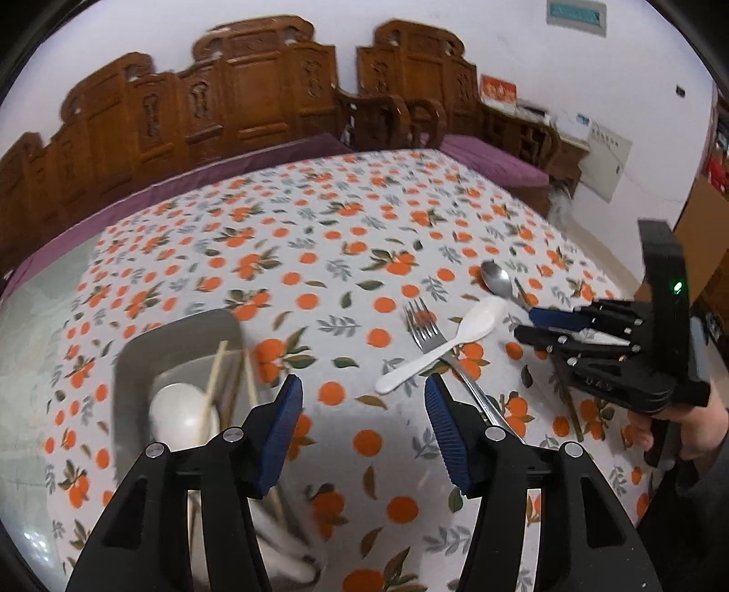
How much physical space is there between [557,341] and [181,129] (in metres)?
1.320

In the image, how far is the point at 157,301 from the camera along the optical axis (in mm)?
273

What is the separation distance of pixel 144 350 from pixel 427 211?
1.353 feet

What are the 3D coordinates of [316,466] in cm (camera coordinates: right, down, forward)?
(-3.4, 11.2, 17.6)

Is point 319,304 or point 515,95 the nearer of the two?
point 319,304

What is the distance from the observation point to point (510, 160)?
962mm

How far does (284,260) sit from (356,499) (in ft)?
0.865

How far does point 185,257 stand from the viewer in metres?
0.327

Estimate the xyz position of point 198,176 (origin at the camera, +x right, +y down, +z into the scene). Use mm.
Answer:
(-607, -493, 815)

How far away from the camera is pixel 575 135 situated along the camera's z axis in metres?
1.059

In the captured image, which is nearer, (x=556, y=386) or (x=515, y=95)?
(x=556, y=386)

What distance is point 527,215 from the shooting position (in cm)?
44.0

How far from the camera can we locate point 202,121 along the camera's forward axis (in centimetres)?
80.4

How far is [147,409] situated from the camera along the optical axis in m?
0.181

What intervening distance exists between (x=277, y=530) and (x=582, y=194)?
2007 mm

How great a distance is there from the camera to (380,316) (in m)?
0.269

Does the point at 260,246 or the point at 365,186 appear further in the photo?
the point at 365,186

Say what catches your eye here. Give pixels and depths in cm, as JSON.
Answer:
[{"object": "white spoon", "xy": [178, 410], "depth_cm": 16.8}, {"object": "orange-print cloth", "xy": [346, 213], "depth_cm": 39.5}, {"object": "grey metal tray", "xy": [178, 328], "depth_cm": 19.3}]
